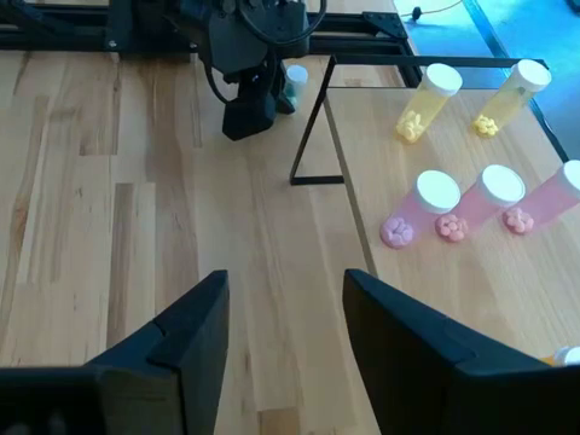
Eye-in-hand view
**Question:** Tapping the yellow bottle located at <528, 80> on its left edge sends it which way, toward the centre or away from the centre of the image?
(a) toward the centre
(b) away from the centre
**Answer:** b

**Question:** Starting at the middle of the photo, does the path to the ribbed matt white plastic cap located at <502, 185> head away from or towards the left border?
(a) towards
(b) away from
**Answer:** b

